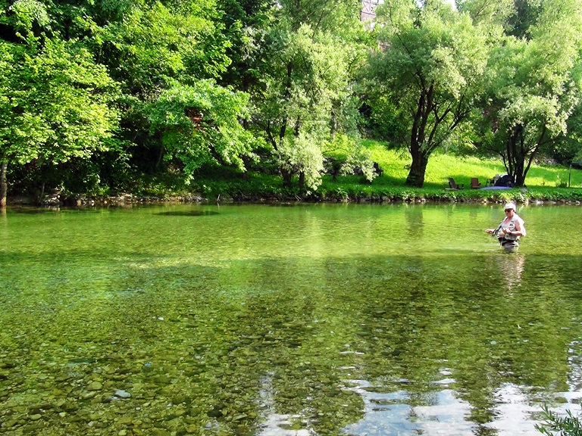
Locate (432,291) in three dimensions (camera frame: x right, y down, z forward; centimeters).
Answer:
(255, 133, 862)

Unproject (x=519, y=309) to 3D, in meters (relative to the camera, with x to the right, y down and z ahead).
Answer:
(3.59, 1.44, 7.41)

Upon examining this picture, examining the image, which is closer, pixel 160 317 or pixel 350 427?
pixel 350 427

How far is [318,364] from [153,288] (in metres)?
4.61

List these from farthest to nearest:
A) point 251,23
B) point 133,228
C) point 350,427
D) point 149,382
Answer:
point 251,23
point 133,228
point 149,382
point 350,427

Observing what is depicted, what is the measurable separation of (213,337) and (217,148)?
21.8 m

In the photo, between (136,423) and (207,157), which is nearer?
(136,423)

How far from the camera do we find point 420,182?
131 ft

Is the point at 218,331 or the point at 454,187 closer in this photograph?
the point at 218,331

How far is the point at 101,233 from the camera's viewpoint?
16188 mm

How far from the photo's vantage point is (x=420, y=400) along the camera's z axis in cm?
448

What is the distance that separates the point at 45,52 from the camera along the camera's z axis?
26.2 meters

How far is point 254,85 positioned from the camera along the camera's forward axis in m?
37.8

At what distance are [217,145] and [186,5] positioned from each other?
14.6 metres

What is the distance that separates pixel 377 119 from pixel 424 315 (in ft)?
128

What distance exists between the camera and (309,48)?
32.6 m

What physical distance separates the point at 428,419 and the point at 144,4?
34.8 m

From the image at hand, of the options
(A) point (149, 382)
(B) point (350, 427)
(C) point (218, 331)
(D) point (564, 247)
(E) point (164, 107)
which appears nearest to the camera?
(B) point (350, 427)

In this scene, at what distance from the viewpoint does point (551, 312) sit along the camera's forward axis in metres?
7.22

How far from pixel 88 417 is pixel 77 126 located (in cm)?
2381

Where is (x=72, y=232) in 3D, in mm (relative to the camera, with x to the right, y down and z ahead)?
(-7116, 458, 16469)

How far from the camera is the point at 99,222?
19.2m

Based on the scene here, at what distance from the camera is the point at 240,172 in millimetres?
37793
